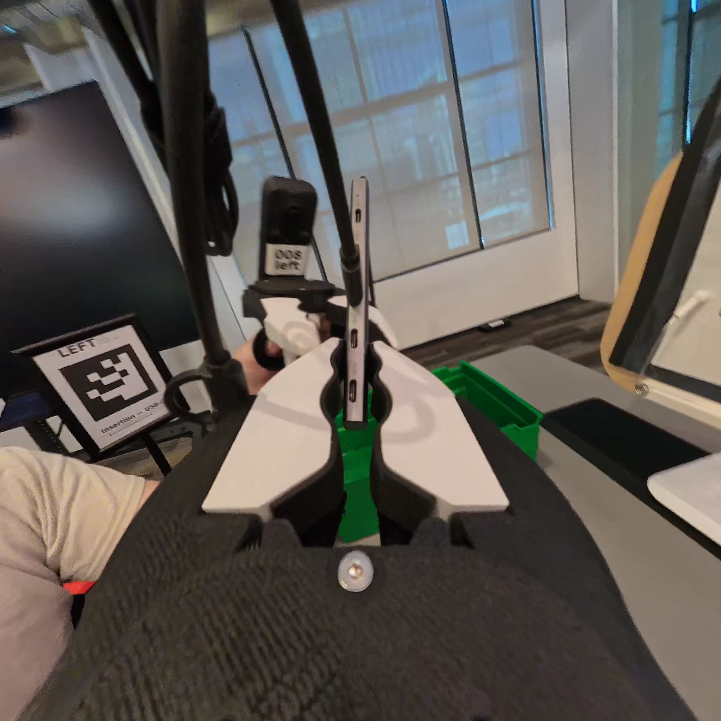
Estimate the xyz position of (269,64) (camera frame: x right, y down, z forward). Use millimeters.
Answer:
(-701, -2293, 2339)

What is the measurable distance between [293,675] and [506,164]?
3548 millimetres

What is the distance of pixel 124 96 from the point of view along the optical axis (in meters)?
2.008

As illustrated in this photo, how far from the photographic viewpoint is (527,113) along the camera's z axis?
2.662 meters

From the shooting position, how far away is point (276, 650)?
4.2cm

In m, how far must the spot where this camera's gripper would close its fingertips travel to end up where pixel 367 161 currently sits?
3.026

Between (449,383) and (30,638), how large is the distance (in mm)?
589

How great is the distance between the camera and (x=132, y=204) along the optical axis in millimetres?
1184

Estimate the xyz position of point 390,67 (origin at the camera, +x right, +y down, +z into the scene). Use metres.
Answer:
(0.244, -2.368, 2.444)

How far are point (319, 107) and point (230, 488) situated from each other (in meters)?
0.091

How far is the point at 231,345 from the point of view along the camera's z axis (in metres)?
2.599

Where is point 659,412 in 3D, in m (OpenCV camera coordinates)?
(0.436, 0.076, 0.442)

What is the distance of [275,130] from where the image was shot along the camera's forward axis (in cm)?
247.8

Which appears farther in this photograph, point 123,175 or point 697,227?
point 123,175

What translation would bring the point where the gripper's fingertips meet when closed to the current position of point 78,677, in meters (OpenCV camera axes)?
(-0.038, 0.051, -0.103)

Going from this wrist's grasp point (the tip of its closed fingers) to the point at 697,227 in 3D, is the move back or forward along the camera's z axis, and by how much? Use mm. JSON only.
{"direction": "forward", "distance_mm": 120}

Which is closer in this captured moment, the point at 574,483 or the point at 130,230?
the point at 574,483

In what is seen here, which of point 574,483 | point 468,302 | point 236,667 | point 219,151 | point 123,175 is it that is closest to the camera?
point 236,667

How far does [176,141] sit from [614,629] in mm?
114

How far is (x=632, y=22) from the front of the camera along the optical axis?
226.3 cm

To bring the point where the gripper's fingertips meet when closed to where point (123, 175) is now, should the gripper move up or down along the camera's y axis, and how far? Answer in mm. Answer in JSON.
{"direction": "up", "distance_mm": 696}

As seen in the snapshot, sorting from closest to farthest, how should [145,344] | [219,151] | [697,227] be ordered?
[219,151] < [697,227] < [145,344]

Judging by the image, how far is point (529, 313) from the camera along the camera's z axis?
123.94 inches

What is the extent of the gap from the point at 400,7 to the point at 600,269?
2.729 meters

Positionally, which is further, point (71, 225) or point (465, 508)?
point (71, 225)

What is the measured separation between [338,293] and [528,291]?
336.0 centimetres

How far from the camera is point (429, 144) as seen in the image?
264.8cm
